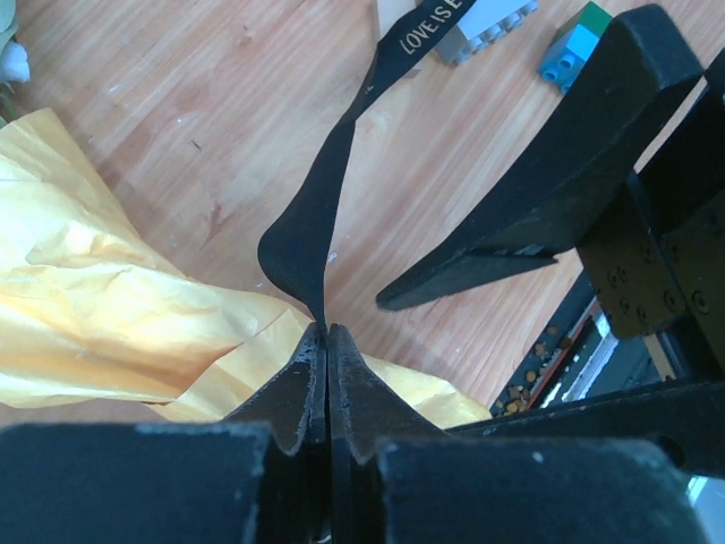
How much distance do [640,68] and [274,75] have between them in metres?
0.234

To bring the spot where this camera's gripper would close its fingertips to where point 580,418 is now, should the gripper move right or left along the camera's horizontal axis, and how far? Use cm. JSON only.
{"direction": "right", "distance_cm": 6.6}

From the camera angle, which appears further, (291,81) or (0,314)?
(291,81)

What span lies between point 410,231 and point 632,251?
168 mm

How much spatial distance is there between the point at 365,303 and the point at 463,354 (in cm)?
7.0

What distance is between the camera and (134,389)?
19.3 centimetres

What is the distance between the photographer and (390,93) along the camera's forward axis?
31.3cm

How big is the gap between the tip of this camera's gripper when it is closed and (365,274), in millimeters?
150

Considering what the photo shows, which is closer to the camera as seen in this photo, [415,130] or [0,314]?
[0,314]

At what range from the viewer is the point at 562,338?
0.339 metres

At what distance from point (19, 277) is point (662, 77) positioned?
0.209m

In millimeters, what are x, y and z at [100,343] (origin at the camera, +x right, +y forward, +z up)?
(-109, 196, -30)

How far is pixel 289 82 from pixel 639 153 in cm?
22.6

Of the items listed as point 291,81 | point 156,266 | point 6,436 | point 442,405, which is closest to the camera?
point 6,436

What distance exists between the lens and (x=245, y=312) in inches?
8.20

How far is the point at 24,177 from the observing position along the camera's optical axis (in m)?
0.183

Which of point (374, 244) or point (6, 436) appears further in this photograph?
point (374, 244)

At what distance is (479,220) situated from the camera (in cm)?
14.8

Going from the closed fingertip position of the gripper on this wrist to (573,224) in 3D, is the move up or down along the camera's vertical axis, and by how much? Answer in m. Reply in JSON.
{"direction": "up", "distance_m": 0.034}

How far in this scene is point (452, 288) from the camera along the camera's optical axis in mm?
175

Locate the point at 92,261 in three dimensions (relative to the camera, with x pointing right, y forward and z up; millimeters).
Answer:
(-107, 186, 4)

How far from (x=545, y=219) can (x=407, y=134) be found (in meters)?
0.184

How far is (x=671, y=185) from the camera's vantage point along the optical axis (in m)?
0.136

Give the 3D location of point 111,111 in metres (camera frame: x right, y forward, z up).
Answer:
(-0.143, 0.270, 0.091)

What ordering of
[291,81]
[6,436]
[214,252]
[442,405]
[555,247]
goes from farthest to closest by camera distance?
[291,81], [214,252], [442,405], [555,247], [6,436]

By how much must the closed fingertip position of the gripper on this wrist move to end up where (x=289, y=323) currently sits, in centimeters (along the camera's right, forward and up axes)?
(-2.2, 6.8, -0.4)

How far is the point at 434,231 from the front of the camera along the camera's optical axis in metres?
0.311
